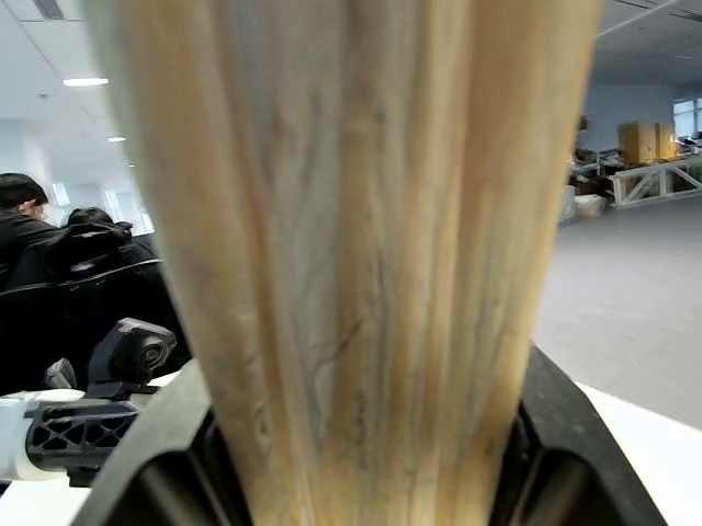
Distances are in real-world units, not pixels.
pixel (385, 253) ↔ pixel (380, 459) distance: 4.0 cm
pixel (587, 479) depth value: 5.0 cm
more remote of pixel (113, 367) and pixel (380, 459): pixel (113, 367)
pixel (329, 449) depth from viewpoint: 6.2 cm
